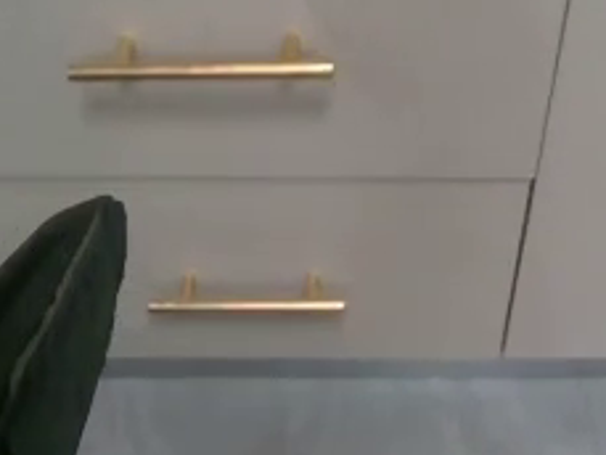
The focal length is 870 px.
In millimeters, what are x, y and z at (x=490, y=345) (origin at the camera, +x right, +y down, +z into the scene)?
(150, 93, 671)

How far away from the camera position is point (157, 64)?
0.488 meters

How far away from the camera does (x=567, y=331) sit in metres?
0.656

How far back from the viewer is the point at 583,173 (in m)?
0.532

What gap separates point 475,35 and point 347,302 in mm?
249

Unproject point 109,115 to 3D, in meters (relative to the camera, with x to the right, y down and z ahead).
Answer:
(-0.111, -0.066, 0.521)

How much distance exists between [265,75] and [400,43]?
75mm

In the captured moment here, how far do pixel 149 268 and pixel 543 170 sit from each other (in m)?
0.283

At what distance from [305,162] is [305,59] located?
0.080m

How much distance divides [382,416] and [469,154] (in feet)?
1.092

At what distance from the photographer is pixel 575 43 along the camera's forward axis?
46.1 cm

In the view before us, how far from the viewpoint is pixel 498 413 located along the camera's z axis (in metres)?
0.772

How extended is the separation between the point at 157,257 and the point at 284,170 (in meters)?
0.128

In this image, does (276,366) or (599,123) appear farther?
(276,366)

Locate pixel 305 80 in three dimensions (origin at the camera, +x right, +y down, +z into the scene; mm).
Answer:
(3, -83, 493)

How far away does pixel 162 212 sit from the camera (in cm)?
58.1

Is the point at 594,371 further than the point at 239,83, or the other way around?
the point at 594,371

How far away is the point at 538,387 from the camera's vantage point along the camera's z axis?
2.589 feet

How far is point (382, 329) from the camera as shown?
66.4 centimetres

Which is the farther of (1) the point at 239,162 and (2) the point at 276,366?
(2) the point at 276,366

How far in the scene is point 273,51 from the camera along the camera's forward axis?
0.477 metres
